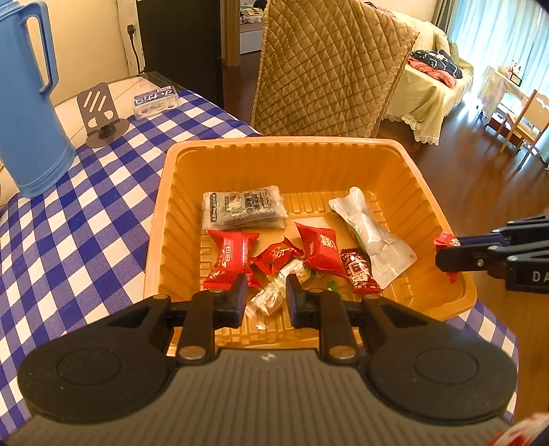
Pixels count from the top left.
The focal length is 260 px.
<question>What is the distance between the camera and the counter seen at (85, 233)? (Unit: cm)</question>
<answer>It's about 25.5 cm away.</answer>
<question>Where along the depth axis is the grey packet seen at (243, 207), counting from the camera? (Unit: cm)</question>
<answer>Estimated at 26.1 cm.</answer>
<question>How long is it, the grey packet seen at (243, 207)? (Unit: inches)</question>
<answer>Somewhere around 3.3 in.</answer>
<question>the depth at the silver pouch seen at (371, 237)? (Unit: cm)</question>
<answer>Somewhere near 25.1 cm.</answer>
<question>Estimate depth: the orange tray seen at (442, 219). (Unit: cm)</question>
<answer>That's 21.6 cm.</answer>
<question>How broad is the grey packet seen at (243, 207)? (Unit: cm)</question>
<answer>Around 3.8 cm, I'd say.</answer>
